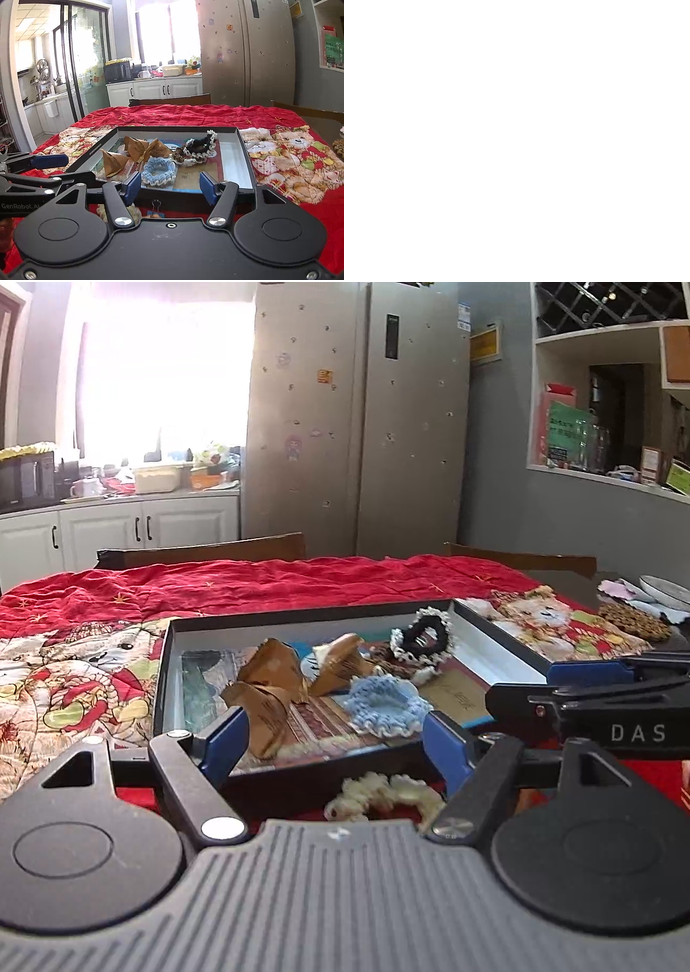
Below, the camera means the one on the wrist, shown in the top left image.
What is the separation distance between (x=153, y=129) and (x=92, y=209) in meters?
0.249

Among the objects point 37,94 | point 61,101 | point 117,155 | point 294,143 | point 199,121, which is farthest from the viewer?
point 37,94

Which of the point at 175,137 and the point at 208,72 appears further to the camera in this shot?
the point at 208,72

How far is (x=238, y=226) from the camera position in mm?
50

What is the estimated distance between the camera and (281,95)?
46.99 inches

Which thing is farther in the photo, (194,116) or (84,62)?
(84,62)

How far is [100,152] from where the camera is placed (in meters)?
0.356

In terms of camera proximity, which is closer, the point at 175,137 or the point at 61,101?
the point at 175,137

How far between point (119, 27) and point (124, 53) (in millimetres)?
498

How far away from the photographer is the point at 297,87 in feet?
3.697

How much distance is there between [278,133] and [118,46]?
2576 millimetres

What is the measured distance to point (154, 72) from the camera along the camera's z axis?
2036 mm

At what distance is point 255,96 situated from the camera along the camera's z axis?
1284mm

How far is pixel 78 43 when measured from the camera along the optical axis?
64.64 inches

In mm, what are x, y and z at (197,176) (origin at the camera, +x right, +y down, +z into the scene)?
(46, 70, 272)

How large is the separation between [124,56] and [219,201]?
2624 mm

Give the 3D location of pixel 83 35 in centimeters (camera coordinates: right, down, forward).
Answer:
(-124.0, -141.7, 168.1)

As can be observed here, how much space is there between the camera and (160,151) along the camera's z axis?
0.313 meters

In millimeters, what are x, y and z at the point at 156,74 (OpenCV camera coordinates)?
(-192, -807, 2015)

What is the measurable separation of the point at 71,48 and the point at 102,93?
0.846 metres

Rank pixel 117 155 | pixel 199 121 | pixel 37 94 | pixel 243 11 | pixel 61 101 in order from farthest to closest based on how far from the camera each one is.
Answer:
pixel 37 94 > pixel 61 101 > pixel 243 11 > pixel 199 121 > pixel 117 155

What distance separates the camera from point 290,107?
2.029 feet

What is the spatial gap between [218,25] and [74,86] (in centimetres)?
175.2
